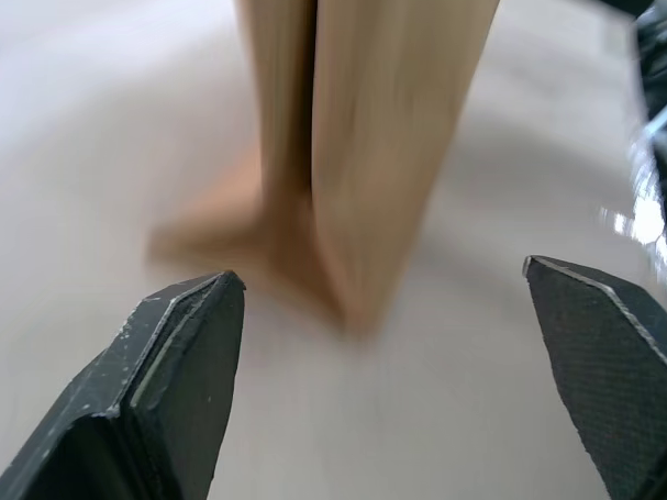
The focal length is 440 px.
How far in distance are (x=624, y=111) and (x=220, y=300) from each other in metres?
0.48

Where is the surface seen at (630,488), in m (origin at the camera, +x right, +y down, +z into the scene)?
(0.045, 0.036, 0.064)

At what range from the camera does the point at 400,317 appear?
0.18m

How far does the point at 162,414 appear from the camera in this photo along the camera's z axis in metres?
0.06

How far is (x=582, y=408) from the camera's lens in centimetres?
7.8

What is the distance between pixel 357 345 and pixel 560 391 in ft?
0.31

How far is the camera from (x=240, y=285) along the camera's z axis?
9.6cm

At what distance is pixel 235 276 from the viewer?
3.65 inches

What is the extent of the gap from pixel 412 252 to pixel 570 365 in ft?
0.42

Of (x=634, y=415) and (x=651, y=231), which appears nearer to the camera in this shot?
(x=634, y=415)

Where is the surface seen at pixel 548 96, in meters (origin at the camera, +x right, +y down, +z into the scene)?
(0.196, -0.140, 0.393)

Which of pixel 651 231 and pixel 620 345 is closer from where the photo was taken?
pixel 620 345

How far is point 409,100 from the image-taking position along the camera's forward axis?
14.7 centimetres

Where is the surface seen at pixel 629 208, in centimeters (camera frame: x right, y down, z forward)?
(20.8, -2.9, 30.2)

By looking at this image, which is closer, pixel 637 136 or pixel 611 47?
pixel 637 136

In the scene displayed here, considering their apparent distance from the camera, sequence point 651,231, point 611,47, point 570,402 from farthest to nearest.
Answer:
1. point 611,47
2. point 651,231
3. point 570,402

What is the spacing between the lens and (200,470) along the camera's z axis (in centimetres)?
6.8

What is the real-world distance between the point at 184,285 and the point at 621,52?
0.65m

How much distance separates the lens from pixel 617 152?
357 millimetres

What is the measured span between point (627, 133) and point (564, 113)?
2.61 inches

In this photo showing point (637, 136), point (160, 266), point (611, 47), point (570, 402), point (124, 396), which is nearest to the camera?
point (124, 396)

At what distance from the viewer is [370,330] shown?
179 mm
